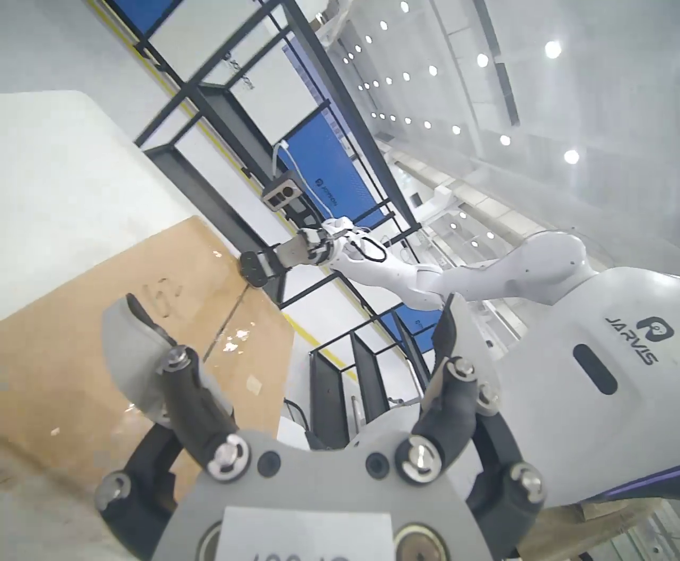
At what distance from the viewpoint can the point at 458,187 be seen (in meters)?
5.172

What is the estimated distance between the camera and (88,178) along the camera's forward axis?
40.9 cm

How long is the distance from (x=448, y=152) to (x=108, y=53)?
564.3 centimetres

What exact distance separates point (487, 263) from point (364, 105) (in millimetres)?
6113

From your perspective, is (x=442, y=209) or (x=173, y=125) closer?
(x=173, y=125)

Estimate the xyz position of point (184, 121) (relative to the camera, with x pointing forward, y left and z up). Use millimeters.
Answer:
(2189, 1256, 1461)

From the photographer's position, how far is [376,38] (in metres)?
4.447

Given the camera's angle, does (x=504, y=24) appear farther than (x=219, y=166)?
Yes

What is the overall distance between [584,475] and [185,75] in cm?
327.8

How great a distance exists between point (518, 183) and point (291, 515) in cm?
576.3

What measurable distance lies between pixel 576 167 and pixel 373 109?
12.587ft

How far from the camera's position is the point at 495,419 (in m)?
0.075

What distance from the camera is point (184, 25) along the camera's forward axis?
1.960 m

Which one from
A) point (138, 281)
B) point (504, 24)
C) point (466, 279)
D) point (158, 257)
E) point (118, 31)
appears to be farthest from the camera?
point (504, 24)

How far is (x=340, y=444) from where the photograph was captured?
1491 mm

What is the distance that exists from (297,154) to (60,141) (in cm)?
260.4

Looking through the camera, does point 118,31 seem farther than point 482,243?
No

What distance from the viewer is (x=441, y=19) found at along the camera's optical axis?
11.684ft

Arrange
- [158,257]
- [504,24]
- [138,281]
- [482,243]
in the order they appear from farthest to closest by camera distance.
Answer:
[482,243]
[504,24]
[158,257]
[138,281]

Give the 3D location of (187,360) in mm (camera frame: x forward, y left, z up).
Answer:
(75, 41, -22)

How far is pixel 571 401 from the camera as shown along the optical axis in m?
0.301

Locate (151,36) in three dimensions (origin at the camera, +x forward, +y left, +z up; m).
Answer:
(1.992, 1.508, 2.159)

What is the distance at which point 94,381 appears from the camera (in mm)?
153
